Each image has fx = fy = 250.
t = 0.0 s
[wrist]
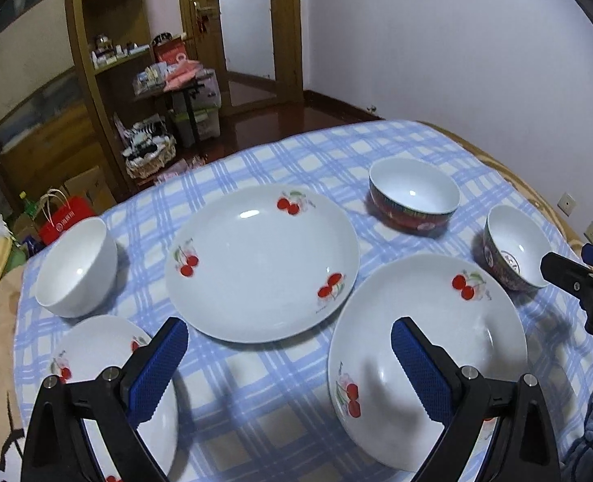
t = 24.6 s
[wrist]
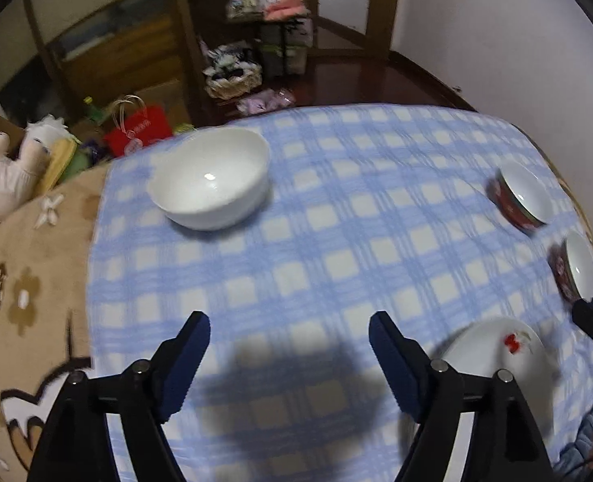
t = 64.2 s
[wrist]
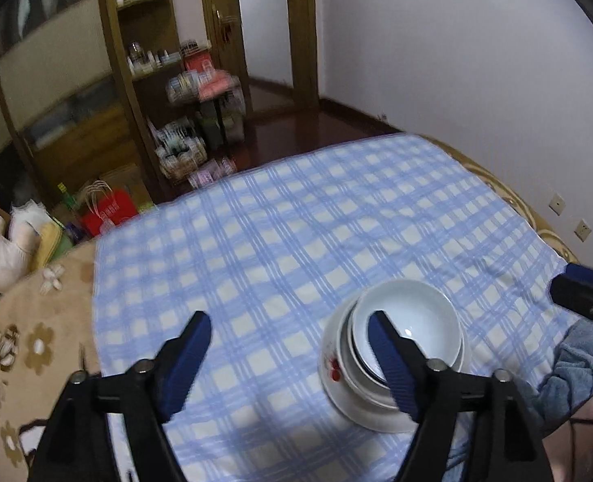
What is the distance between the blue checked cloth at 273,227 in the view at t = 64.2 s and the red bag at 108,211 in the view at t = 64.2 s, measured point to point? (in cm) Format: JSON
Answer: {"value_cm": 79.9}
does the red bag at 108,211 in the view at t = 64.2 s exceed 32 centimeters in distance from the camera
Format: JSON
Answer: {"value": true}
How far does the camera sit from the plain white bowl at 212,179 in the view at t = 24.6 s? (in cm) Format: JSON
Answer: {"value_cm": 29.2}
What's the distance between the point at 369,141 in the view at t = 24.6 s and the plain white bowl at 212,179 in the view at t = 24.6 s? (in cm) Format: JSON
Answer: {"value_cm": 22.1}
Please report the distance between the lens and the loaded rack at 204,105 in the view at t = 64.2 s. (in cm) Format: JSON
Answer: {"value_cm": 134.5}
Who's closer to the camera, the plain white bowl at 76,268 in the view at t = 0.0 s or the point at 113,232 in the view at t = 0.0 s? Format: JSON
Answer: {"value": "plain white bowl at 76,268 in the view at t = 0.0 s"}
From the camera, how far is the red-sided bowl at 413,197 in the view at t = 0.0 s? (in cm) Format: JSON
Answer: {"value_cm": 29.0}
